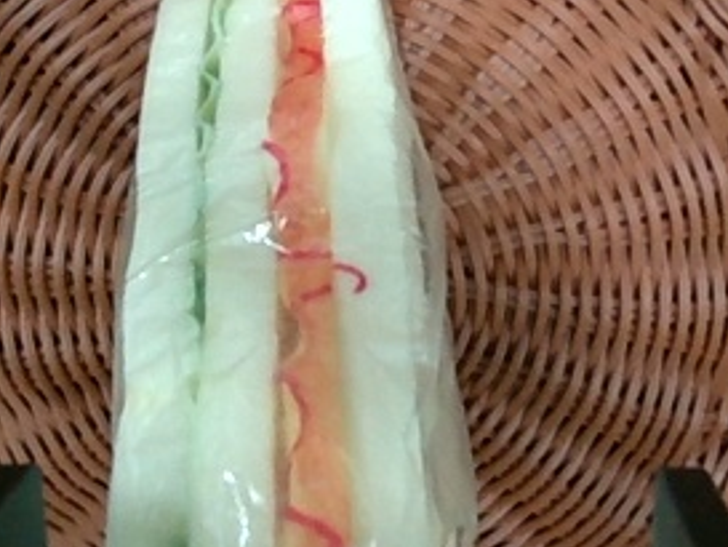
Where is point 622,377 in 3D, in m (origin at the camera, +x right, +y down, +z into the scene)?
(0.064, 0.026, 0.257)

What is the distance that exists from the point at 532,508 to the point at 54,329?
128mm

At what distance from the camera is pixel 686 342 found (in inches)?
9.96

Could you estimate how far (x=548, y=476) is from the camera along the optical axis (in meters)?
0.265

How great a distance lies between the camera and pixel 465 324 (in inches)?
10.12

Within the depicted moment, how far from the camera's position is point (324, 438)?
6.46 inches

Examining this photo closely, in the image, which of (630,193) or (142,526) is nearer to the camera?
(142,526)

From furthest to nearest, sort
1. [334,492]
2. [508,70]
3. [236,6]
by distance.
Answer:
1. [508,70]
2. [236,6]
3. [334,492]

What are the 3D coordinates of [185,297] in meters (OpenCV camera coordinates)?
(-0.030, 0.004, 0.179)

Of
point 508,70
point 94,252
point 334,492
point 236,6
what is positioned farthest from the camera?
point 94,252

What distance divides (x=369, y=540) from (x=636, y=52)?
0.134 m

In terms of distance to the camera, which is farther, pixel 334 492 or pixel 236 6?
pixel 236 6

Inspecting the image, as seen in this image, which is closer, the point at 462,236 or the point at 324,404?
the point at 324,404

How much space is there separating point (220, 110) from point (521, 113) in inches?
3.05

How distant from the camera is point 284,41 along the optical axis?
20.1 cm

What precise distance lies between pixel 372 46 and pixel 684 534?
109 millimetres

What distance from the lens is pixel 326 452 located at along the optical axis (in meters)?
0.163

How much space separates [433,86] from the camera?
0.240 meters

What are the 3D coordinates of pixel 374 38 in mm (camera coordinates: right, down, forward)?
(2, -46, 198)

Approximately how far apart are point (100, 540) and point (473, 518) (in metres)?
0.126

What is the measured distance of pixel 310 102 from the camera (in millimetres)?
193

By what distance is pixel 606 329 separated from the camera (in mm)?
252

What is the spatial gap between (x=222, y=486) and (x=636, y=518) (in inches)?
5.68
